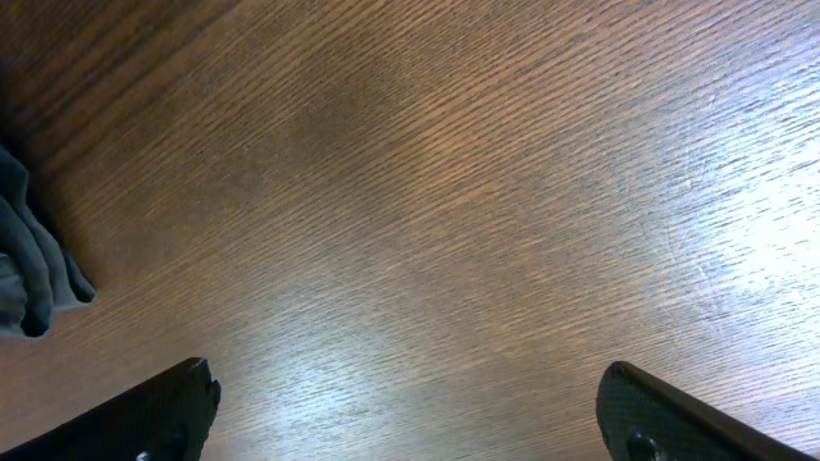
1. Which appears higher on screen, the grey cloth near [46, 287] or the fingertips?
the grey cloth near [46, 287]
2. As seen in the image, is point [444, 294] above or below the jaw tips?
above
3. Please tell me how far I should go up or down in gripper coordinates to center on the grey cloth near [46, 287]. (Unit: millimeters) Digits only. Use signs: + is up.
-51
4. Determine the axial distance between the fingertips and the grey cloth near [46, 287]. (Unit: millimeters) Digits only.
118
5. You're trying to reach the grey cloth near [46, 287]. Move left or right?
left
